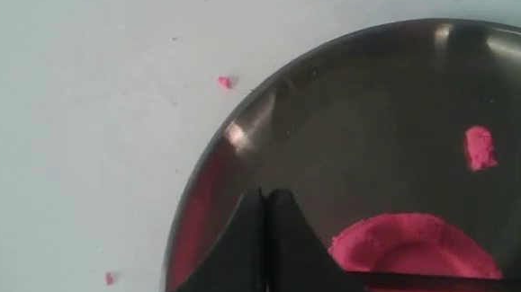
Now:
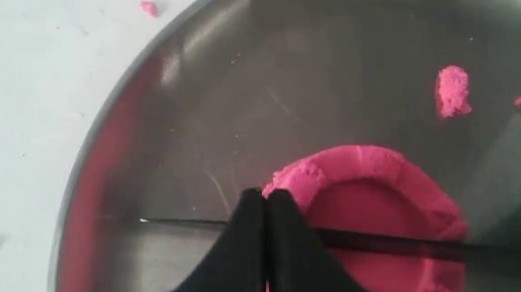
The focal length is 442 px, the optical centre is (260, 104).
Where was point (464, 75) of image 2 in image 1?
[488, 133]
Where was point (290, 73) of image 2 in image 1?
[339, 136]
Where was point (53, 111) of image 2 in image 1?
[153, 173]
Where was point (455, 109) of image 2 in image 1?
[483, 163]
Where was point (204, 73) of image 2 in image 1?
[270, 139]
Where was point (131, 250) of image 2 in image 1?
hidden
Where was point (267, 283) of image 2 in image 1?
on the gripper
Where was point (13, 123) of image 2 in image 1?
[123, 183]
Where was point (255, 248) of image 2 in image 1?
on the gripper
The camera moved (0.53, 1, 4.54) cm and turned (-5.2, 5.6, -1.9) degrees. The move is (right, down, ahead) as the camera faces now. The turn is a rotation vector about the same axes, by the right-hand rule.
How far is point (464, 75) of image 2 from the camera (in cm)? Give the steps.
In image 1: (488, 133)
Lens distortion: small
Corrected for the turn = (488, 133) rotated by (5.2, -5.6, 1.9) degrees = (435, 99)
Disparity in x = 435 − 464 = -29 px
Pixels from centre = 435 − 260 = 175 px
Depth = (focal length × move right − pixels from centre × move ahead) / disparity = (442 × 0.53 − 175 × 4.54) / (-29) = (234.26 − 794.5) / (-29) = -560.24 / (-29) = 19.3 cm
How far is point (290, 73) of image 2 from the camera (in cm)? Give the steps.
In image 1: (339, 136)
Lens distortion: small
Corrected for the turn = (339, 136) rotated by (5.2, -5.6, 1.9) degrees = (294, 98)
Disparity in y = 98 − 73 = 25 px
Pixels from centre = 98 − 104 = -6 px
Depth = (focal length × move down − pixels from centre × move ahead) / disparity = (442 × 1 − (-6) × 4.54) / 25 = (442 − (-27.24)) / 25 = 469.24 / 25 = 18.8 cm
